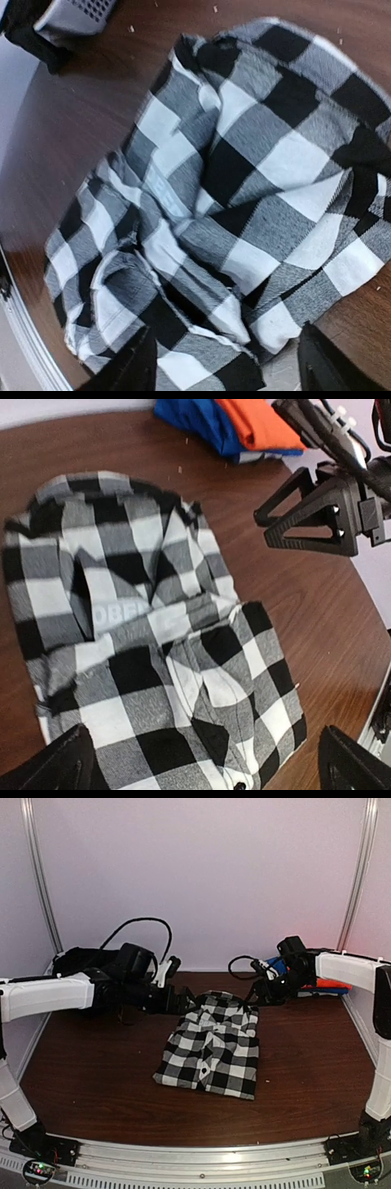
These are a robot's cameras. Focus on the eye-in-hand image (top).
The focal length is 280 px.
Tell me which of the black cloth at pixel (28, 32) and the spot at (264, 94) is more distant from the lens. The black cloth at pixel (28, 32)
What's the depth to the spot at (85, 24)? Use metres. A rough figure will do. Around 0.35 m
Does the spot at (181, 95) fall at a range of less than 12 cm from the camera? No
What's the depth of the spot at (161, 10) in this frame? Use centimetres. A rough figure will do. Around 30 cm
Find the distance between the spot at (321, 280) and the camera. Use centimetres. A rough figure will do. Around 16 cm
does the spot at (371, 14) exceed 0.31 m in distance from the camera No
